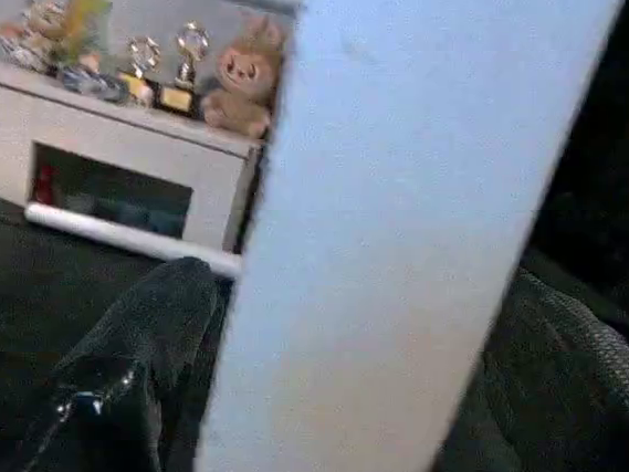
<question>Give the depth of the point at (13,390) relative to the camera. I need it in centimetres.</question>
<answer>31.1 centimetres</answer>
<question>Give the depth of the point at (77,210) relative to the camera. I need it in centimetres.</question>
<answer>72.4 centimetres</answer>
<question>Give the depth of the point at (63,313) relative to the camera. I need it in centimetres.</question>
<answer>43.2 centimetres</answer>
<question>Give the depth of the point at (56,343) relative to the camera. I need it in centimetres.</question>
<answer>38.1 centimetres</answer>
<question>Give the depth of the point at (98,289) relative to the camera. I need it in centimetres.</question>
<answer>50.6 centimetres</answer>
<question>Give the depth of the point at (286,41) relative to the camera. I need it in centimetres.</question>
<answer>87.2 centimetres</answer>
